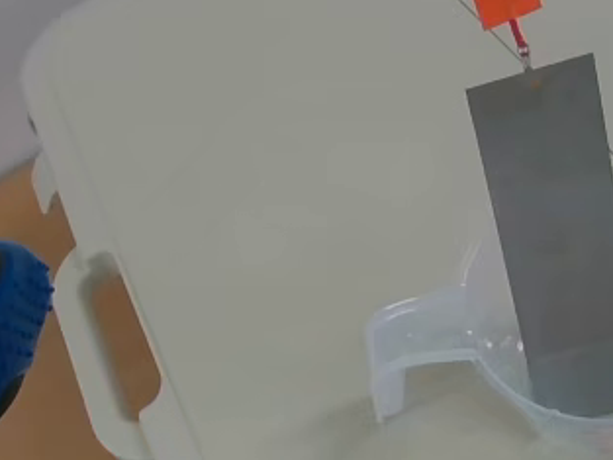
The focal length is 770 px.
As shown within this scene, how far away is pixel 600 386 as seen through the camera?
0.32m

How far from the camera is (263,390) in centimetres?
37.0

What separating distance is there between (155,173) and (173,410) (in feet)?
0.50

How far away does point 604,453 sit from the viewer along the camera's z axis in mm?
322

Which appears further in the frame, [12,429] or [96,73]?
[12,429]

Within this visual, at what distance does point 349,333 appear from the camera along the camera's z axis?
378 millimetres

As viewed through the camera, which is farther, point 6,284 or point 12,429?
point 12,429

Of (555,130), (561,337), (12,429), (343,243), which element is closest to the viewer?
(555,130)

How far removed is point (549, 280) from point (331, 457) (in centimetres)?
12.5

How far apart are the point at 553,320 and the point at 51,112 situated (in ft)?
1.17

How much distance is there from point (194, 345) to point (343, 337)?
77 millimetres

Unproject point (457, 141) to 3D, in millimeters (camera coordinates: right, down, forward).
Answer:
(82, -48, 425)

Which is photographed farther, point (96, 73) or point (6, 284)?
point (96, 73)

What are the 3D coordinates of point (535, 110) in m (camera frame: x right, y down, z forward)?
(0.079, -0.041, 0.270)

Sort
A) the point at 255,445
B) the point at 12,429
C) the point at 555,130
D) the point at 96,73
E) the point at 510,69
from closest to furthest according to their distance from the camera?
the point at 555,130, the point at 255,445, the point at 510,69, the point at 96,73, the point at 12,429

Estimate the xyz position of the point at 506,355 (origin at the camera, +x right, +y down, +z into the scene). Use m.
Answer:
(0.089, 0.056, 0.346)

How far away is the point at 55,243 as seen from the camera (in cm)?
75.5

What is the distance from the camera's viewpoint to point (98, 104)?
0.51 metres

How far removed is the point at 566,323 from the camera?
0.31 meters

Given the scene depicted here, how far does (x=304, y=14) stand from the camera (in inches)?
19.99

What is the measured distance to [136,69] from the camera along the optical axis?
517 mm

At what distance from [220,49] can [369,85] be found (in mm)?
109

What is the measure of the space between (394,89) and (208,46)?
0.445 feet
